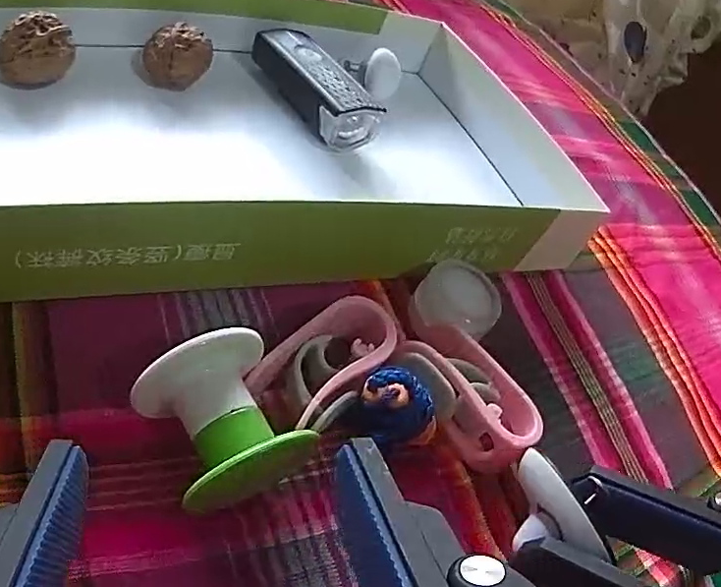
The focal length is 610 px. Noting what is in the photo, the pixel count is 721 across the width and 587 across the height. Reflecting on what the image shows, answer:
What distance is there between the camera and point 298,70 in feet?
0.771

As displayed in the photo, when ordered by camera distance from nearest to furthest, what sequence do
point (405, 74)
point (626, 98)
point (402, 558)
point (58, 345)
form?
1. point (402, 558)
2. point (58, 345)
3. point (405, 74)
4. point (626, 98)

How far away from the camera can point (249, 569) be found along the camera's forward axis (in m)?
0.128

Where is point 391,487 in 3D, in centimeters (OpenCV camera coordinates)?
(0.6, 3.3, 10.2)

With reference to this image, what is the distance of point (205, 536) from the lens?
129 mm

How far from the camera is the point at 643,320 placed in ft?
0.865

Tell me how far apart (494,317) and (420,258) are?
3.1 centimetres

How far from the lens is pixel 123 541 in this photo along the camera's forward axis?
0.391ft

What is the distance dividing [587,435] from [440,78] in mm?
200

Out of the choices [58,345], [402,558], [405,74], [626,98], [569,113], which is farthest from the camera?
[626,98]

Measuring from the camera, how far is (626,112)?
1.521 feet

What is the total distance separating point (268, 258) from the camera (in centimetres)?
16.9

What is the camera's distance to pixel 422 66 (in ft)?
1.056

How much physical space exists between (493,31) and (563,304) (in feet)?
0.991

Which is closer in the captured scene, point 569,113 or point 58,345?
point 58,345

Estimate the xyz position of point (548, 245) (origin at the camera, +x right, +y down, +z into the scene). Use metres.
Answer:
(0.076, -0.019, 0.233)

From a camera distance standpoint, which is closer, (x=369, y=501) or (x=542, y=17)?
(x=369, y=501)

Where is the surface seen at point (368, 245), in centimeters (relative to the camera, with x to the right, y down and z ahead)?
(0.3, -1.5, 18.4)

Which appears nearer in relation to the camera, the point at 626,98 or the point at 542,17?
the point at 626,98

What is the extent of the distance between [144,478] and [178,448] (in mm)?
12

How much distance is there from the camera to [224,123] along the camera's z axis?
0.228m

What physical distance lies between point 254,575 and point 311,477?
1.21 inches

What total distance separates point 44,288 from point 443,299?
0.387ft
